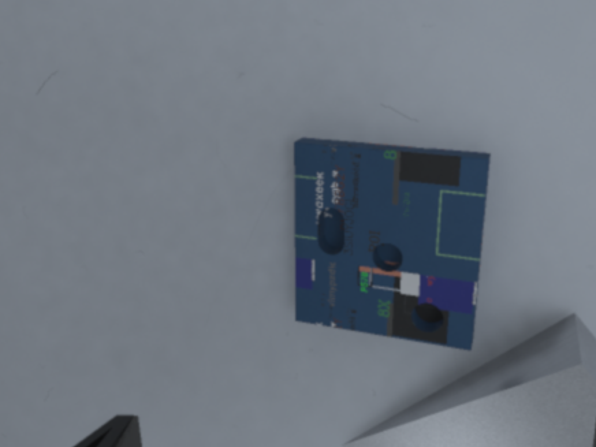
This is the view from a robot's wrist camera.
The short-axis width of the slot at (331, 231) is 1 centimeter.
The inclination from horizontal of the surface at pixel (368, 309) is 0°.
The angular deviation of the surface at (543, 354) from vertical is 0°.
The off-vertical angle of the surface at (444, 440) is 74°.
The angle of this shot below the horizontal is 61°.
